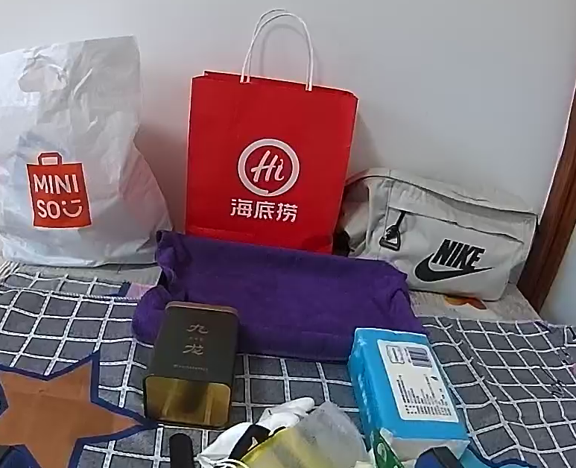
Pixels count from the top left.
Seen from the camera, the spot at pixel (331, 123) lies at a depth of 0.625 metres.
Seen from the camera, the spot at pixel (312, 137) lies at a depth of 0.628 metres.
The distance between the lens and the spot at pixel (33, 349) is 0.438 metres.
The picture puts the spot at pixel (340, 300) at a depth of 0.639 metres.
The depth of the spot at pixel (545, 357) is 0.615 metres.
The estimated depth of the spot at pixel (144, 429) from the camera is 0.376 metres.
